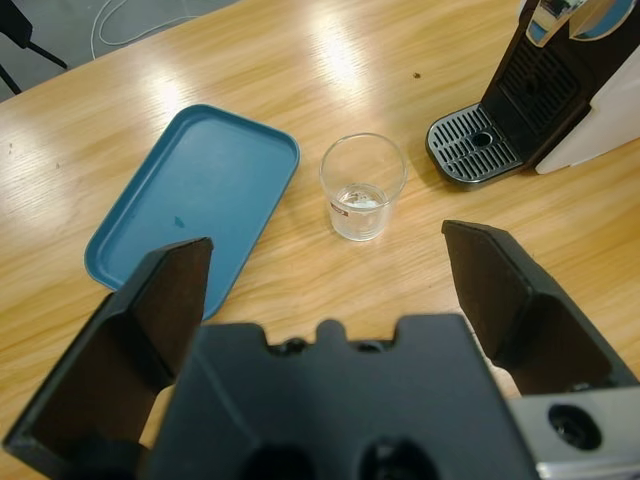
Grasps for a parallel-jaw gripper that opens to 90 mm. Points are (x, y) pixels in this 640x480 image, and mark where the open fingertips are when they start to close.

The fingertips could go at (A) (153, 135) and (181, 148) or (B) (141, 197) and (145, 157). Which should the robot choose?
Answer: A

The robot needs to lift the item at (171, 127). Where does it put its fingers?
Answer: [[141, 151], [175, 160]]

